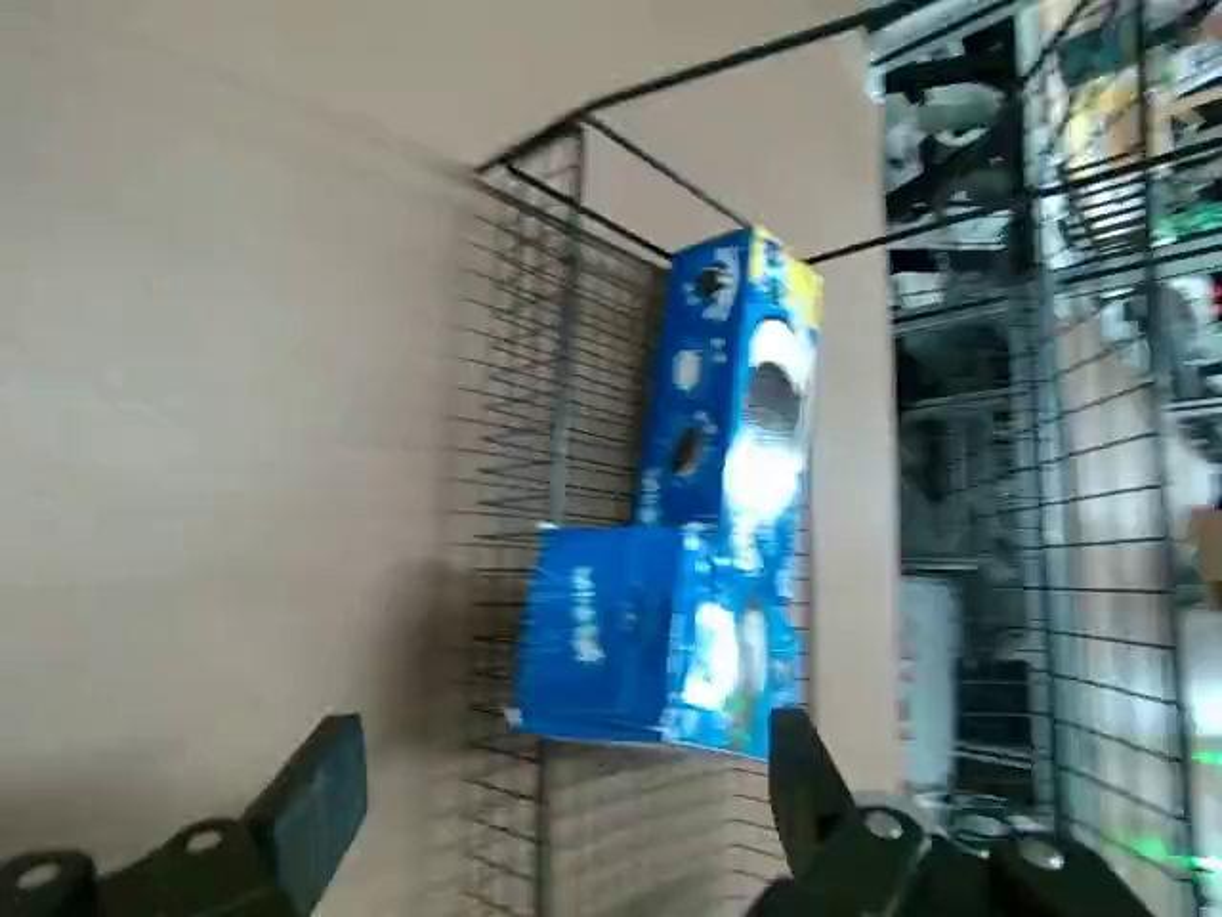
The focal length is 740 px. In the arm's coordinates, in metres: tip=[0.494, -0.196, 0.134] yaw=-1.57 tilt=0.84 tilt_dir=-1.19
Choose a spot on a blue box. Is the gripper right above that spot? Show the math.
Blue box: at (652, 644)
Spot straight below the gripper: (315, 673)
Gap right in the image ≈ 0.055 m
Gap up in the image ≈ 0.011 m
Image right, in the arm's axes = (cos(yaw), sin(yaw)) = (cos(-1.57), sin(-1.57)) = (0.001, -1.000)
Image up, in the arm's axes = (-sin(yaw), cos(yaw)) = (1.000, 0.001)
Move = gap right × image right + gap up × image up = 0.055 × (0.001, -1.000) + 0.011 × (1.000, 0.001) = (0.011, -0.055) m
Target = tip + move = (0.494, -0.196) + (0.011, -0.055) = (0.505, -0.251) m
Distance to move = √(0.011² + (-0.055)²) = 0.056 m
Lined up (within 0.02 m)? 0.056 ≥ 0.02, so no
